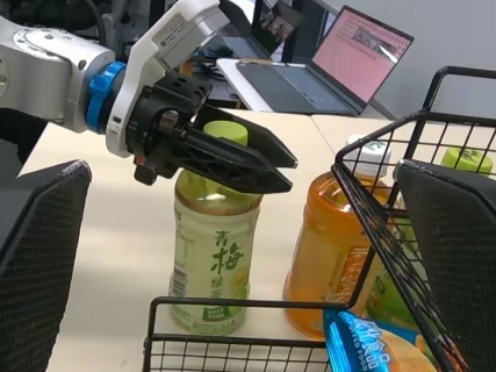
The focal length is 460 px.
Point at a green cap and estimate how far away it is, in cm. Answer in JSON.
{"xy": [221, 129], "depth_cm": 29.8}
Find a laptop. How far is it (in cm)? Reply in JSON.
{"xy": [285, 86], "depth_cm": 119.8}
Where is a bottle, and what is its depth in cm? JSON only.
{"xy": [215, 216], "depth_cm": 29.8}
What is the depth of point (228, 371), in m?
0.319
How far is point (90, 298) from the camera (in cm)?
36.2
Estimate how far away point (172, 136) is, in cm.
27.3
